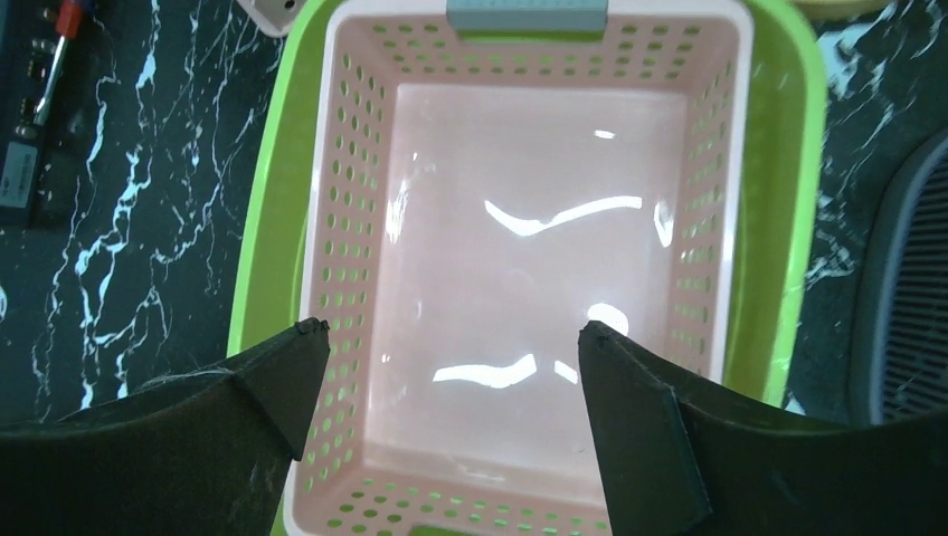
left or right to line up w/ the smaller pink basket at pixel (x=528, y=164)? right
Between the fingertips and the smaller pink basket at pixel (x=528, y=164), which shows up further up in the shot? the smaller pink basket at pixel (x=528, y=164)
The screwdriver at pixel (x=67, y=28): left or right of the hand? left
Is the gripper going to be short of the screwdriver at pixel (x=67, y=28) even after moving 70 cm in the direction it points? nope
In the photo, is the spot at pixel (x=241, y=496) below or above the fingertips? below
